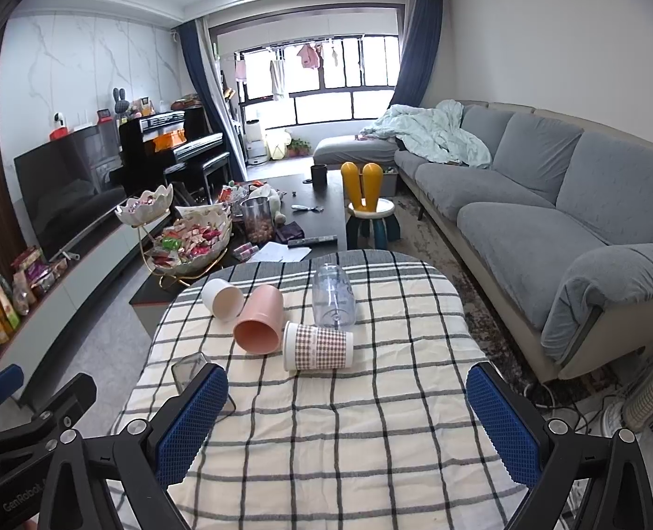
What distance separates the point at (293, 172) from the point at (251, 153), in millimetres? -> 1490
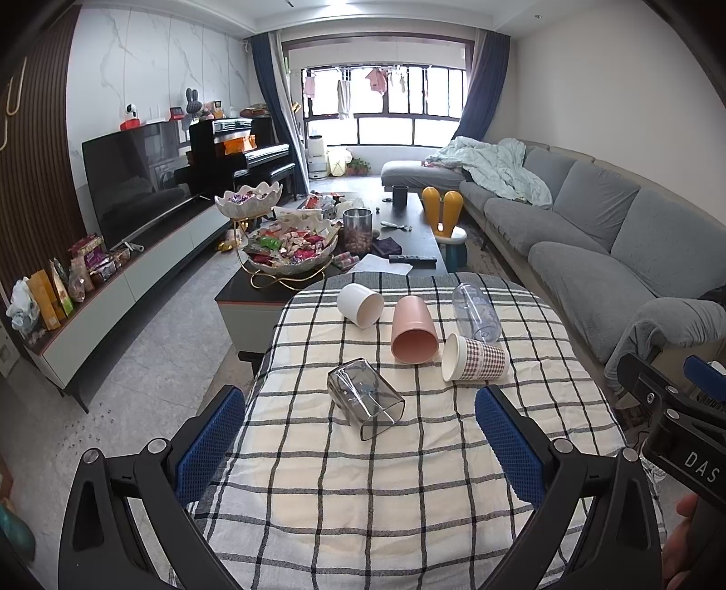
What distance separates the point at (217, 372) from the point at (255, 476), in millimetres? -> 902
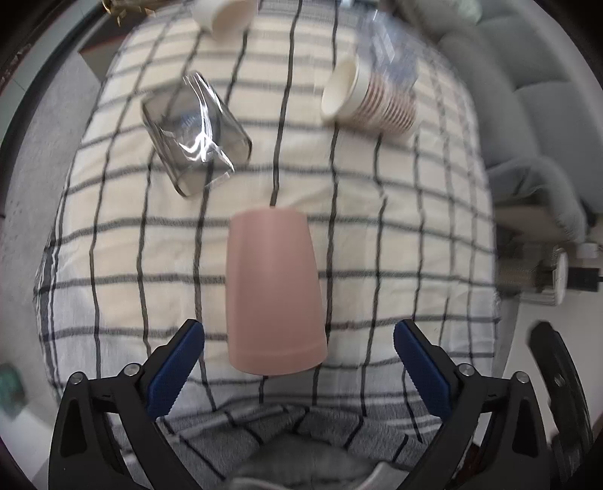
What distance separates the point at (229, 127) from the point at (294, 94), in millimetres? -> 114
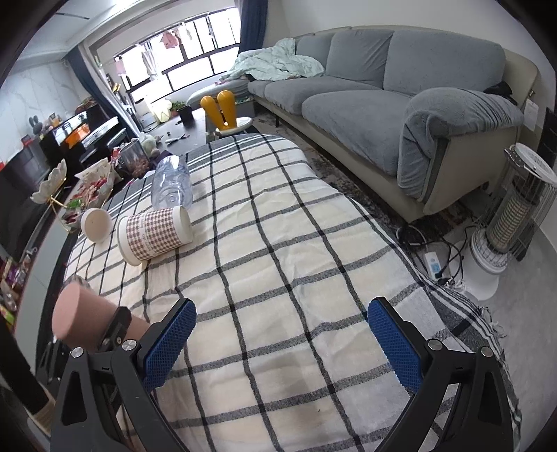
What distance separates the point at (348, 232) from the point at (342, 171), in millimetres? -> 982
